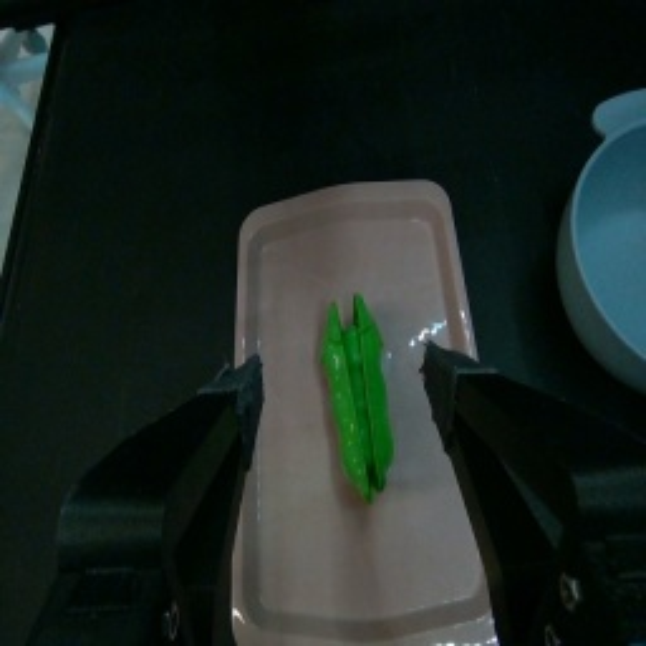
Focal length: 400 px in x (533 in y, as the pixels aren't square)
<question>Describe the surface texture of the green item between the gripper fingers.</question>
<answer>It looks shiny and bumpy, with a groove running along its length.</answer>
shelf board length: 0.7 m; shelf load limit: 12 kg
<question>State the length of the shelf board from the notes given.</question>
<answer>0.7 m</answer>
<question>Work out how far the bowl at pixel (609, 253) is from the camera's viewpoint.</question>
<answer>roughly 9.8 in</answer>
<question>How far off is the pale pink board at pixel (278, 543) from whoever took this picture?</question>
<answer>roughly 8.6 in</answer>
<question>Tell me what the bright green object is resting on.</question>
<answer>The bright green object is resting on a pale pink tray.</answer>
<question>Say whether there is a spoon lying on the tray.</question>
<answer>No, there isn't.</answer>
